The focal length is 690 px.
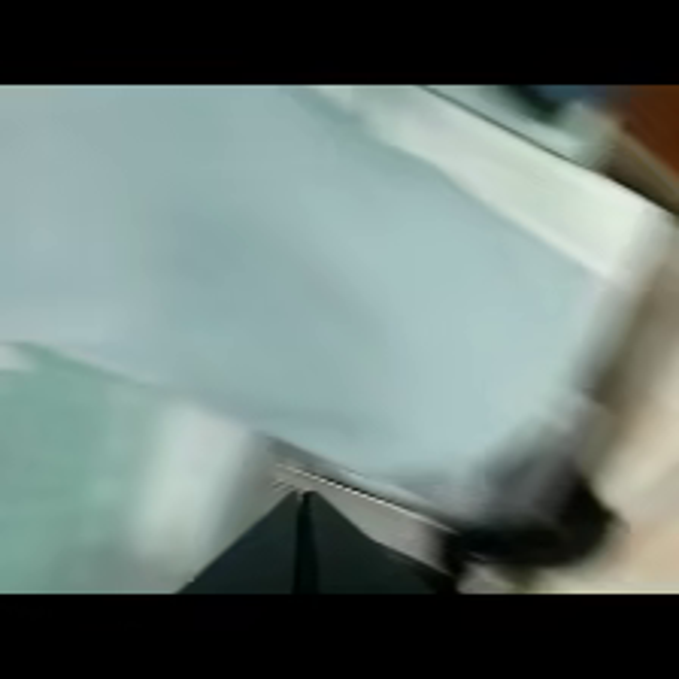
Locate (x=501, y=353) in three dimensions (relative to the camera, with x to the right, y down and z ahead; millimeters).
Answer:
(124, -15, 418)

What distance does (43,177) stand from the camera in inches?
13.78

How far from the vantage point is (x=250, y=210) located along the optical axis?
36.7 centimetres

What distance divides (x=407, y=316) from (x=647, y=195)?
0.15 meters

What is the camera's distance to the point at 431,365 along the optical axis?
1.366ft

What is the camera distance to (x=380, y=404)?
1.392 feet

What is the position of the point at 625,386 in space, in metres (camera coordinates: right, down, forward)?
(0.207, 0.006, 0.436)

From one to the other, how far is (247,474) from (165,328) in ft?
0.35

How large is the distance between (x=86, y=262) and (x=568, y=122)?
10.39 inches

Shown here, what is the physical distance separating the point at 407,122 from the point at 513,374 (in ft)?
0.54

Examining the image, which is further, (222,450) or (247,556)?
(222,450)

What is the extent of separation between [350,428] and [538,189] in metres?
0.17

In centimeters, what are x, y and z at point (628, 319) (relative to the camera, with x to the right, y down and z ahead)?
(20.0, -3.4, 41.7)

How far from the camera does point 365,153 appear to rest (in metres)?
0.36

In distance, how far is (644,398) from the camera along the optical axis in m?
0.44

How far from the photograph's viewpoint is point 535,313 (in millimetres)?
409

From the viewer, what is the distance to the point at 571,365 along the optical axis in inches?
16.78

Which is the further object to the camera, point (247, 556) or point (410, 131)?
point (410, 131)

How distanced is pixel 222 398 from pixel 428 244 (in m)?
0.15

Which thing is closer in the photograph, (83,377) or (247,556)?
(247,556)

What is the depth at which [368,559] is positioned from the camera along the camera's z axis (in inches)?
5.77
